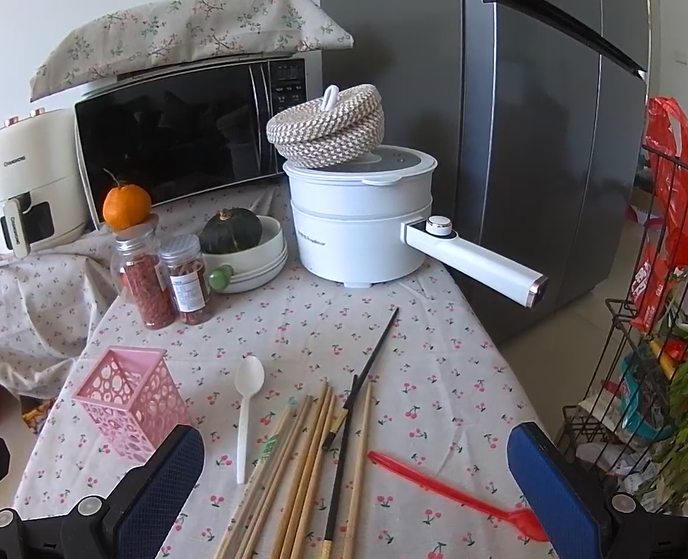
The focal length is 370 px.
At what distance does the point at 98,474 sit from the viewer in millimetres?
278

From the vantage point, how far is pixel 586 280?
3.234 feet

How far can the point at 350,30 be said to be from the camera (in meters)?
0.74

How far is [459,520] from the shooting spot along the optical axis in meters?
0.24

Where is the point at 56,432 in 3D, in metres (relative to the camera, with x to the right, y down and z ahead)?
(-0.361, 0.173, 0.318)

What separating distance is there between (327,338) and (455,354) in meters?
0.16

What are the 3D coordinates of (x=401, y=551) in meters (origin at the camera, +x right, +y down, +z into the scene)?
(0.043, 0.208, 0.223)

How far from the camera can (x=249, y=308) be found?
20.71 inches

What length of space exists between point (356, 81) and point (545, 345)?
0.83 m

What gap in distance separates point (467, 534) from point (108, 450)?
0.37 meters

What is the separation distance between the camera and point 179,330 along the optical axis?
48.6cm

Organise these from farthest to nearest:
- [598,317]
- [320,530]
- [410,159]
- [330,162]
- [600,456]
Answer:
1. [598,317]
2. [410,159]
3. [330,162]
4. [600,456]
5. [320,530]

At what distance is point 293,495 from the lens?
0.27 metres

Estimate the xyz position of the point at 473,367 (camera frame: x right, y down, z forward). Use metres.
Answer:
(0.152, 0.101, 0.400)

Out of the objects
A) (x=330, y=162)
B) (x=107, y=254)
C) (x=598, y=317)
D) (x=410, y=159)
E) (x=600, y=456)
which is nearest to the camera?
(x=600, y=456)

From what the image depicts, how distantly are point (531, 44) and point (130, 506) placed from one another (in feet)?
2.39

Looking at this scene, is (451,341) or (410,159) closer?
(451,341)

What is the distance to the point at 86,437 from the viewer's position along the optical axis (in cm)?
31.9

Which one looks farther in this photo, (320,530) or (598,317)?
(598,317)

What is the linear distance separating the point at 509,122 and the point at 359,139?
27.7 cm

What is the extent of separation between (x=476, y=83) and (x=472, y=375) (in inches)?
18.13

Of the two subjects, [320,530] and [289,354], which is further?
[289,354]

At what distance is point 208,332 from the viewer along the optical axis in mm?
481
